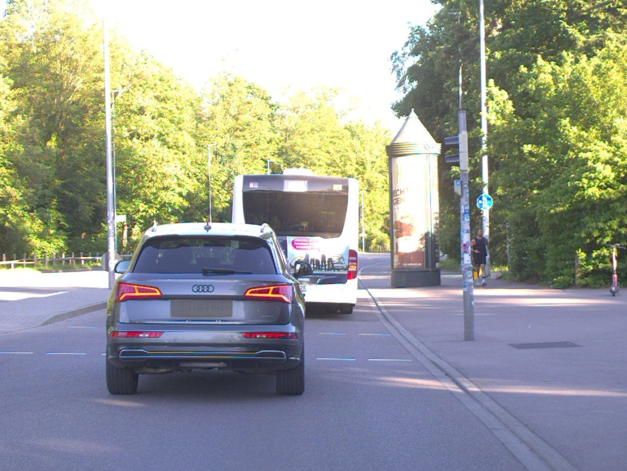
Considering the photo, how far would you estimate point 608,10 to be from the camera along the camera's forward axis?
192ft

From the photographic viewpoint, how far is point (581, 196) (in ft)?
145

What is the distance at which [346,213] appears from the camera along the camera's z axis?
1232 inches

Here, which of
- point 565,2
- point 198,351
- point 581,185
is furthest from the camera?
point 565,2

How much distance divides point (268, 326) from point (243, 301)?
326mm

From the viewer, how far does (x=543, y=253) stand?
50.0 metres

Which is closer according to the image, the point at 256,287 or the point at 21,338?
the point at 256,287

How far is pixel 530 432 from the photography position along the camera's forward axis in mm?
12097

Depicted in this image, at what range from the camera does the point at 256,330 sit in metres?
14.1

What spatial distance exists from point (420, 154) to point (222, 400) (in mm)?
35670

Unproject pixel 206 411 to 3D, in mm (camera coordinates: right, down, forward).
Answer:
(-896, 1464, 13532)

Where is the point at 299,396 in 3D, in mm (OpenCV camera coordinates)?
(-122, 1455, 14708)

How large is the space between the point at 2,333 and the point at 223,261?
955 centimetres

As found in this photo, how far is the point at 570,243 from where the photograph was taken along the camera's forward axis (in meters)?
45.2

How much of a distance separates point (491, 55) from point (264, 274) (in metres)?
55.1

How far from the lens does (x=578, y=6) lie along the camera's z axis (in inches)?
2349

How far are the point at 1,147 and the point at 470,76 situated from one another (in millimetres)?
22926

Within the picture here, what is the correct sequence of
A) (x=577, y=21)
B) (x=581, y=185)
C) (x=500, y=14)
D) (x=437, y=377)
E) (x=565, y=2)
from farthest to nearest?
(x=500, y=14) → (x=565, y=2) → (x=577, y=21) → (x=581, y=185) → (x=437, y=377)

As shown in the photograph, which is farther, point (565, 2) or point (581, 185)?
point (565, 2)

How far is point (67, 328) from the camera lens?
2481cm

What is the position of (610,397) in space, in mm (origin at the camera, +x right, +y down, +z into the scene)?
(2603, 1411, 14245)

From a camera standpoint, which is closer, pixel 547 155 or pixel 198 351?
pixel 198 351

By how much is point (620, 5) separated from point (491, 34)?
33.0 ft
